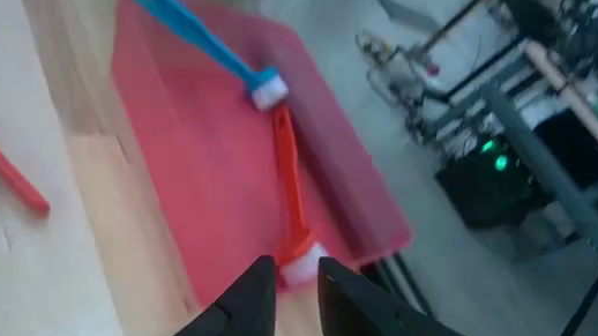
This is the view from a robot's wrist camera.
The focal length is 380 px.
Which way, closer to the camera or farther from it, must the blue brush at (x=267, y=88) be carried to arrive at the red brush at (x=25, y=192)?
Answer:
closer
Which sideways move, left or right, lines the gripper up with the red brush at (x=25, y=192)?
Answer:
left
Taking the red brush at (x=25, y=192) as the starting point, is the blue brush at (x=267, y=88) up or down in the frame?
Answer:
up
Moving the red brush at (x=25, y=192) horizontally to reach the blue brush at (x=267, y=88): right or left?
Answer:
right
